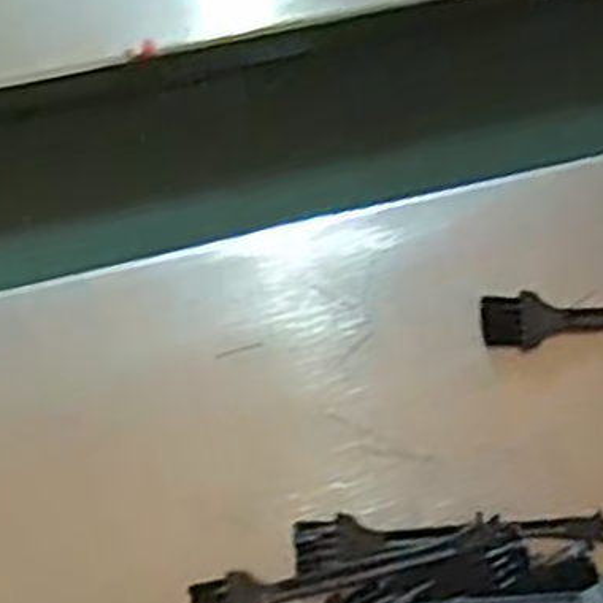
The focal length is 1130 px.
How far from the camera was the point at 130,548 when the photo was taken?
429 mm

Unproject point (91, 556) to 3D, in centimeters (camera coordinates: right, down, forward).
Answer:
(-7.7, 9.3, 43.0)

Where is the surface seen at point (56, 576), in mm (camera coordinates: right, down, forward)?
(-88, 99, 423)

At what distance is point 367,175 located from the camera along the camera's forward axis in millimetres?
767

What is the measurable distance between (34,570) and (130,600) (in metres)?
0.043

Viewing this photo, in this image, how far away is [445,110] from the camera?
746 mm

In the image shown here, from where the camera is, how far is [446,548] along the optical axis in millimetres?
380

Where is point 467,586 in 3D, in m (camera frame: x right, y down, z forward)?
(0.057, 0.098, 0.390)

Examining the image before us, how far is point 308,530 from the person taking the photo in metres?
0.393

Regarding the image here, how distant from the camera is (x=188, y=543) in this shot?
42.7cm

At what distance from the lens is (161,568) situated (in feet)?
1.369

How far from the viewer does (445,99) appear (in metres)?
0.744

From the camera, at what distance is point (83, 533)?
44.2cm
